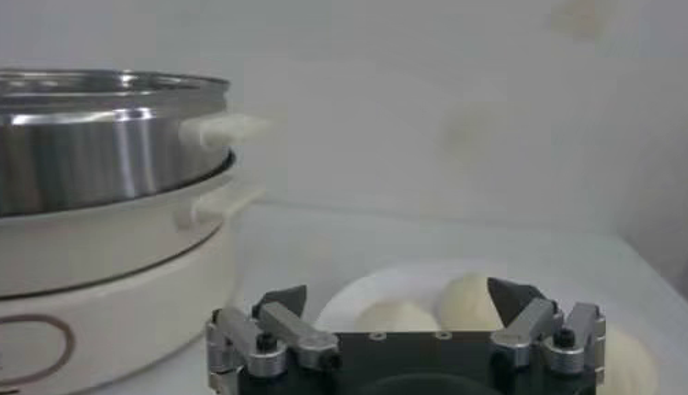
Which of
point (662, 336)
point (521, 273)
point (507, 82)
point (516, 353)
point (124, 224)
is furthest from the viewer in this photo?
point (507, 82)

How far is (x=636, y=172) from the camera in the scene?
65.2 centimetres

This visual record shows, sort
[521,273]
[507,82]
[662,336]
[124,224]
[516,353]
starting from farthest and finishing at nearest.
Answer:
[507,82]
[521,273]
[662,336]
[124,224]
[516,353]

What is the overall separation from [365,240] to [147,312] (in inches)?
13.20

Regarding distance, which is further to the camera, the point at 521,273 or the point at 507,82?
the point at 507,82

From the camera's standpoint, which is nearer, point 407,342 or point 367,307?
point 407,342

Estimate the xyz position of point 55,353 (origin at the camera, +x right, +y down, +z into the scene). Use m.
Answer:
(-0.201, 0.109, 0.332)

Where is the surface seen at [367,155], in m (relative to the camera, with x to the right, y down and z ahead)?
(0.039, -0.066, 0.713)

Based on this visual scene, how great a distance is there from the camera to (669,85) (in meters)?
0.61

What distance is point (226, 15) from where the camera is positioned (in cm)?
70.1

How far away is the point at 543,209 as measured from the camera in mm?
694

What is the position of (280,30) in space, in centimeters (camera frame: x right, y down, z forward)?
(-9.6, -25.4, 69.1)

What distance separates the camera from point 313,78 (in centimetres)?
69.1

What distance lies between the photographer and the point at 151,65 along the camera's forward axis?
744 millimetres

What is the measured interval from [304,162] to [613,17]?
49.8cm

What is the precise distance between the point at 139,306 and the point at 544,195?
22.89 inches

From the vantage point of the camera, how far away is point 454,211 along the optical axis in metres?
0.72

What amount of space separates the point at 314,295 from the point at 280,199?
0.29 m

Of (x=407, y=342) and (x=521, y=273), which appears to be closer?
(x=407, y=342)

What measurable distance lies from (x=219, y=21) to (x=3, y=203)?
1.642 feet

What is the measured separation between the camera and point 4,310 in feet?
1.02

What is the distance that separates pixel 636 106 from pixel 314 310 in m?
0.54

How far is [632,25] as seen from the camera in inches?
23.19
